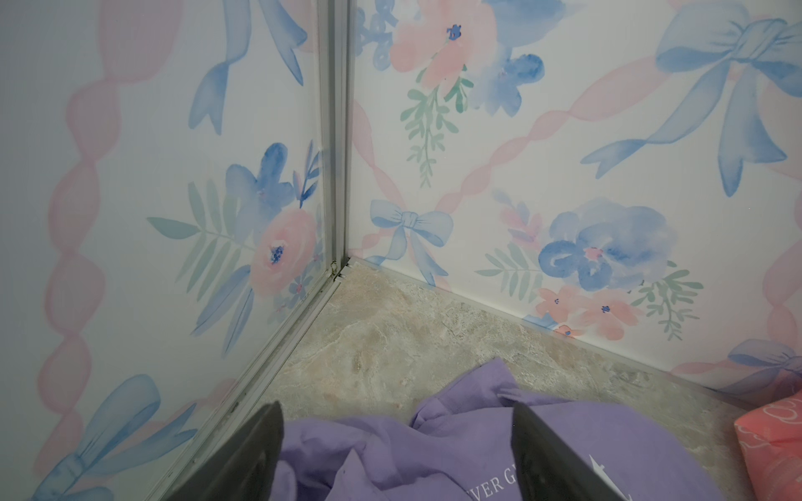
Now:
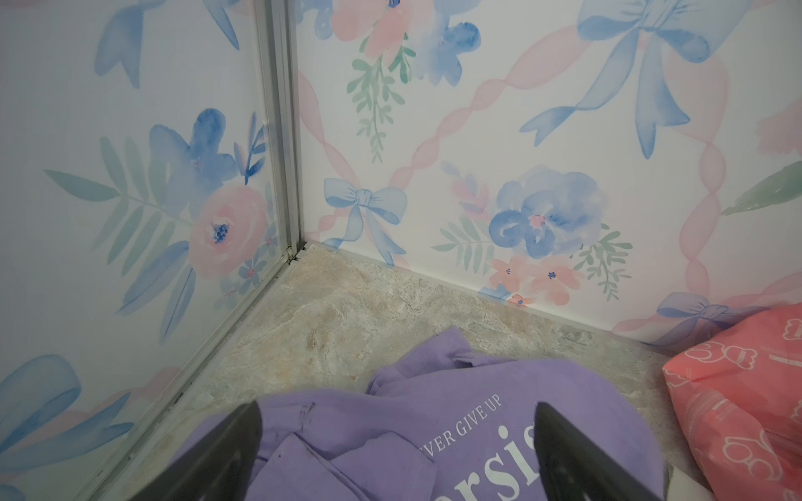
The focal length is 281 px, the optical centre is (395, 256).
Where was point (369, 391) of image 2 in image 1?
[413, 422]
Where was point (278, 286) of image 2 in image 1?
[324, 303]
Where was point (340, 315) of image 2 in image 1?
[384, 337]
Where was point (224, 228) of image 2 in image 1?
[280, 250]
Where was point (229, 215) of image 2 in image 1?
[285, 237]
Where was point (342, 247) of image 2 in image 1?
[384, 265]
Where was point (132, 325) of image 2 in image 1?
[202, 344]
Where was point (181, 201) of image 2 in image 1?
[247, 230]
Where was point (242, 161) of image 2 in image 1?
[298, 187]
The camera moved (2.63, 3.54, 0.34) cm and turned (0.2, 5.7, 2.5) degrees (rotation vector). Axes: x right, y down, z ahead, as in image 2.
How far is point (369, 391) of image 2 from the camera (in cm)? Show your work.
Match in image 1: (413, 422)
Lens distortion: small, but non-square pixels can throw off triangulation
Depth: about 31.8 cm
